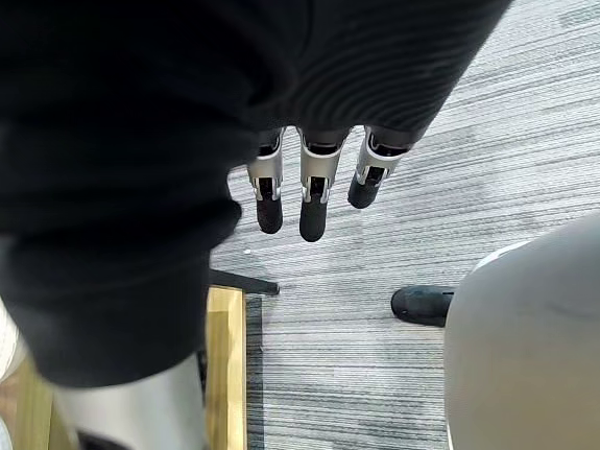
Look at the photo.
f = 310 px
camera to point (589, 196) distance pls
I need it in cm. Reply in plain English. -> The camera is 48.1 cm from point (589, 196).
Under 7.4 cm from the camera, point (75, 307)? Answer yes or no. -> yes
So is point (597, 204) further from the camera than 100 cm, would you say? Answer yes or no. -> no
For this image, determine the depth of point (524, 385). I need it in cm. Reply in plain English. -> The camera is 12.3 cm from point (524, 385).
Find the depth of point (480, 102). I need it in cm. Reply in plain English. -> Estimated at 57.5 cm.
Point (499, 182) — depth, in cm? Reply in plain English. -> The camera is 53.2 cm from point (499, 182).
